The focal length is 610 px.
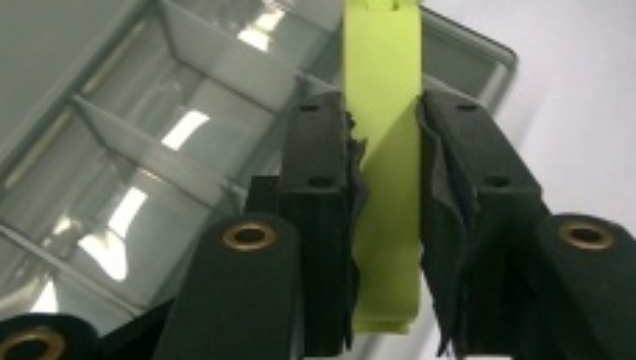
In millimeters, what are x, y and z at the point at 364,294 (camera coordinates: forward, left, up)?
(96, -7, -18)

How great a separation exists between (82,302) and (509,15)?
22.1cm

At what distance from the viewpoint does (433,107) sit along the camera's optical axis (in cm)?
9.2

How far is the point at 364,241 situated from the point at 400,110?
22 mm

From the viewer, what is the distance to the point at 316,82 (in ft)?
0.709

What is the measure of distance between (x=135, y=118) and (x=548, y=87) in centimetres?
18.0

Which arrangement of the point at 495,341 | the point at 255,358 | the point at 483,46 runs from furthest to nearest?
the point at 483,46, the point at 495,341, the point at 255,358

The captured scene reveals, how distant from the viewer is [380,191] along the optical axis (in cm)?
9.5

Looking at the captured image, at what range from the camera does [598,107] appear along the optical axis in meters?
0.264

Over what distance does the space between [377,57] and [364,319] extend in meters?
0.042

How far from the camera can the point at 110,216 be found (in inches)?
9.32

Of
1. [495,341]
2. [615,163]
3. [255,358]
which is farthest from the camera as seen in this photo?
[615,163]

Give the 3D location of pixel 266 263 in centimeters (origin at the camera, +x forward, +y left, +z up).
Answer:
(6.5, 0.5, -0.9)

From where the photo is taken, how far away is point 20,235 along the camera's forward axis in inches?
7.94

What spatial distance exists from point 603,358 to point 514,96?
0.228 m

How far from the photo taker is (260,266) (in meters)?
0.064

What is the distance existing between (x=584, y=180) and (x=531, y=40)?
0.070 meters

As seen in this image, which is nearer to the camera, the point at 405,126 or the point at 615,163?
the point at 405,126

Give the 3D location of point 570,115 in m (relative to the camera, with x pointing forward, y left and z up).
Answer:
(0.262, -0.111, 0.028)

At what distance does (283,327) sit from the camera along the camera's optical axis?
5.6 cm

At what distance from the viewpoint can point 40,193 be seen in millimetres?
238

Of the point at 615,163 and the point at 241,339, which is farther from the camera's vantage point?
the point at 615,163

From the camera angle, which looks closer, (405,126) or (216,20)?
(405,126)
